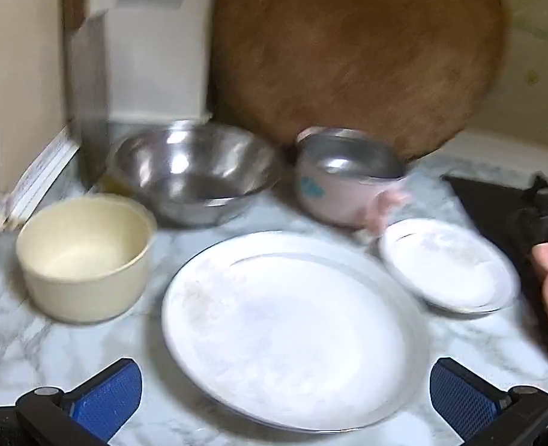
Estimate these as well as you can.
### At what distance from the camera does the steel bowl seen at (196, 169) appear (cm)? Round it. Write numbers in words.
Fifty-three centimetres

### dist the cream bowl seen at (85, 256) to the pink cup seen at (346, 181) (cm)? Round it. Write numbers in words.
Twenty-seven centimetres

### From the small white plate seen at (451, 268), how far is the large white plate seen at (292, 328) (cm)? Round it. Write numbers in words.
Twenty-two centimetres

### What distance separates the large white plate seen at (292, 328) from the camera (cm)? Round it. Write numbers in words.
Thirty-six centimetres

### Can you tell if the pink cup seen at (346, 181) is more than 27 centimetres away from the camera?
Yes

